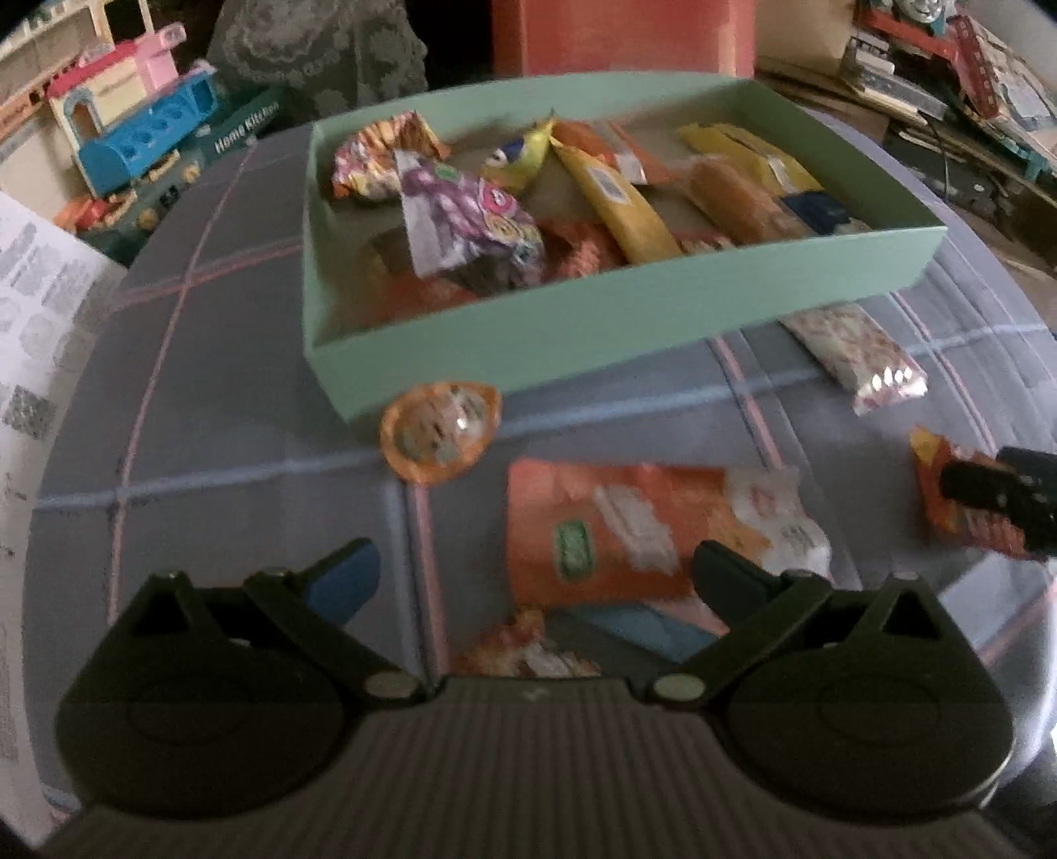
Q: For someone opposite the camera, to bring the round orange snack closer to the orange pouch, should I say move it to your left or right?
A. left
B. right
A: A
Q: Would denying that the orange pouch is to the right of the round orange snack be a mistake?
A. yes
B. no
A: A
